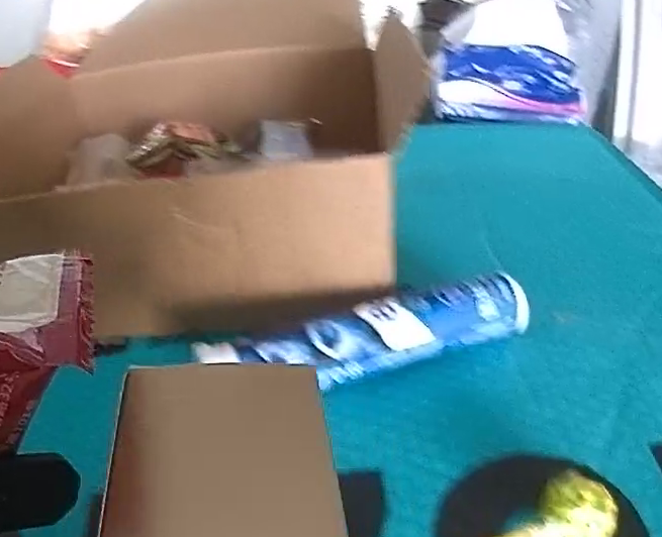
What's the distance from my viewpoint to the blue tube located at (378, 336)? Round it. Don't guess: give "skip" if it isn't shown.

25 centimetres

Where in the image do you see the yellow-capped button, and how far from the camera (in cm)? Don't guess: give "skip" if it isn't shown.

skip

